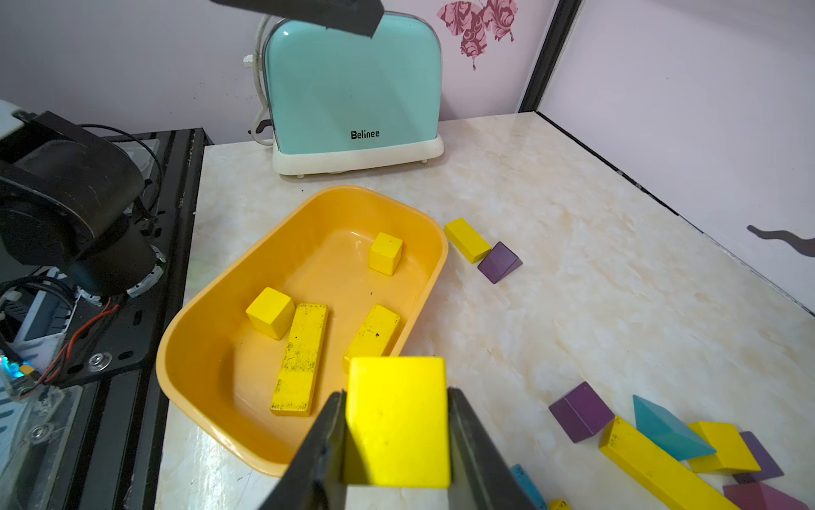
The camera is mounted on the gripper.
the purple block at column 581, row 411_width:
0.038 metres
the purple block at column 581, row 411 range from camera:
0.231 metres
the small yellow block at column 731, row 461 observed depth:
0.218 metres
